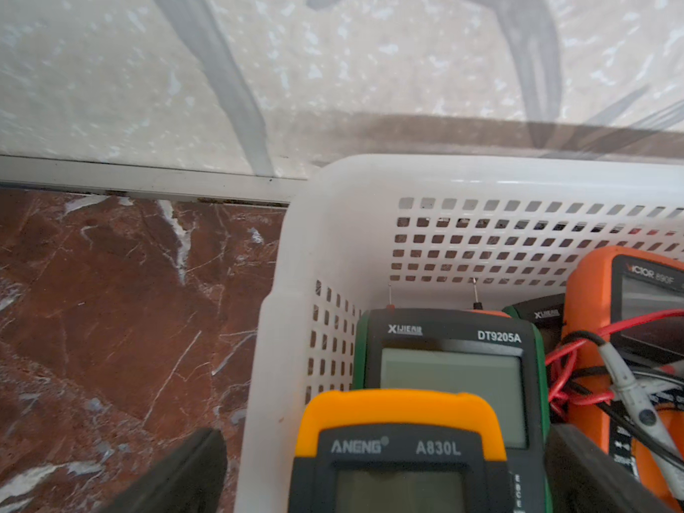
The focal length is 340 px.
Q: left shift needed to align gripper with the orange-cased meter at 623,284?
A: no
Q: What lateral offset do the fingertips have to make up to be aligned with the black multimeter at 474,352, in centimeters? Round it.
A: 4 cm to the right
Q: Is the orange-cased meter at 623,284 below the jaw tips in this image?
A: no
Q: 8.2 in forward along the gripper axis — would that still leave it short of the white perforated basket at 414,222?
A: no
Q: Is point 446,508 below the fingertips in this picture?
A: yes
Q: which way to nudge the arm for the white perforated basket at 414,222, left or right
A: right
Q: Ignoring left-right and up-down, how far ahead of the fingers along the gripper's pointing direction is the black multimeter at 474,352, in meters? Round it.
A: 0.05 m
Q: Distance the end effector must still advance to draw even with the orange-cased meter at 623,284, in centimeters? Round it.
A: 9 cm
